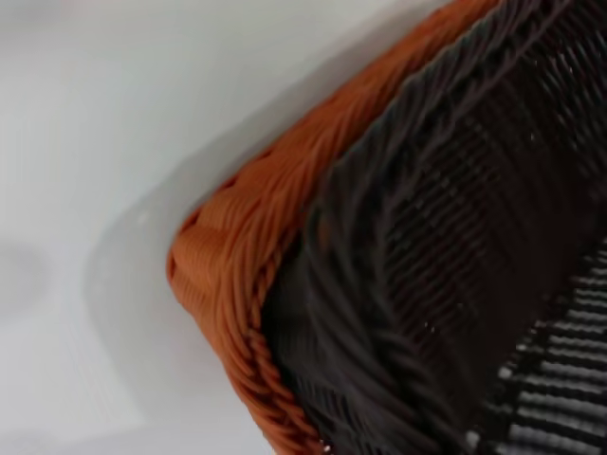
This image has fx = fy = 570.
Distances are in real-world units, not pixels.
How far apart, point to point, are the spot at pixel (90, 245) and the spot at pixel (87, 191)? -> 2.0 cm
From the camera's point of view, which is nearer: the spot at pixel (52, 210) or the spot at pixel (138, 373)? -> the spot at pixel (52, 210)
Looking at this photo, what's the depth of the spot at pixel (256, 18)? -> 22.8 cm
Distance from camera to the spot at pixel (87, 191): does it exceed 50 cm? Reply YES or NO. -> NO
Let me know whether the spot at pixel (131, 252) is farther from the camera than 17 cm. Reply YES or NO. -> YES
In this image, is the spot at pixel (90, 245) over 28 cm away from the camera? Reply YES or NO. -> NO
